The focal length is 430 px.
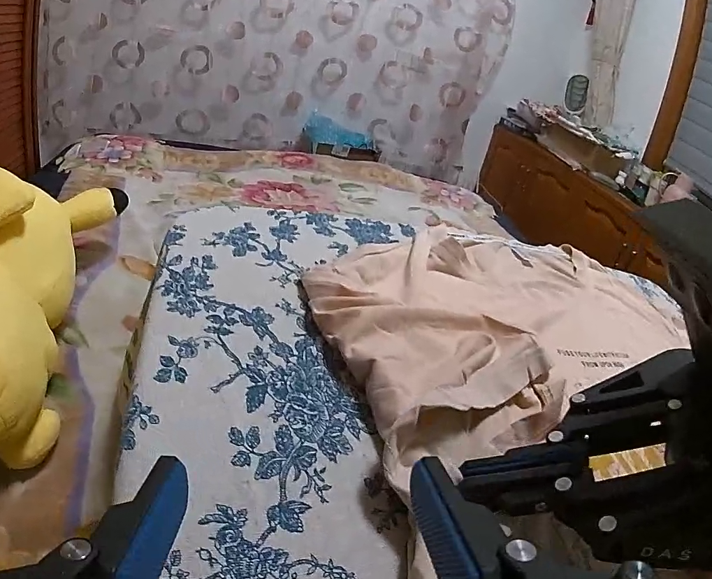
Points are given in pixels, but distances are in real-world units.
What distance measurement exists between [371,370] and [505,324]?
114mm

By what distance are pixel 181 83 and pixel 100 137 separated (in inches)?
28.09

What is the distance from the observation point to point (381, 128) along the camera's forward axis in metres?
2.086

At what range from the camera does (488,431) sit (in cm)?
20.4

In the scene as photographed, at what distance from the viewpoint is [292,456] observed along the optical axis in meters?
0.175

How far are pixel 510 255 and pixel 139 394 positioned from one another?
14.60 inches

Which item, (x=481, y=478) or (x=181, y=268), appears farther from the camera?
(x=181, y=268)

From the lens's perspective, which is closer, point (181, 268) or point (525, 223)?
point (181, 268)

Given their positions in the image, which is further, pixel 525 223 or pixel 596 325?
pixel 525 223

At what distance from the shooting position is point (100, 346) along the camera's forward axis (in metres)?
0.496

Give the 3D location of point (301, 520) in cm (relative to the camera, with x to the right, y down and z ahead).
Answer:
(-2.0, 9.0, 15.1)

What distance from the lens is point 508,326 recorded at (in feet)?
0.916

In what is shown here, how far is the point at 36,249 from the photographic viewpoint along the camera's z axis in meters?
0.412

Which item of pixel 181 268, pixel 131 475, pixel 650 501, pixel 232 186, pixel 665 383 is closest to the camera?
pixel 650 501

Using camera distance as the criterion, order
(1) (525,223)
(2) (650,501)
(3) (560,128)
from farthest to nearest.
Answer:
1. (1) (525,223)
2. (3) (560,128)
3. (2) (650,501)

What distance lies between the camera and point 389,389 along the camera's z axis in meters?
0.205

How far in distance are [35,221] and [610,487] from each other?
0.584 metres

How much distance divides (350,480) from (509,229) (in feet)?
4.596

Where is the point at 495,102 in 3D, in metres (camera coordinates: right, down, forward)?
(0.790, -1.053, 2.166)

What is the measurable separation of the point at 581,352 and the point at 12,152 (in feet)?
3.912

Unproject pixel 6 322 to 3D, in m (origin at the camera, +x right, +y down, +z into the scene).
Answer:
(-0.336, 0.018, 0.320)

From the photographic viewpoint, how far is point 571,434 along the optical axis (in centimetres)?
17.2

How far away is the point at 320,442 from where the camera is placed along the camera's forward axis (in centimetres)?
18.5
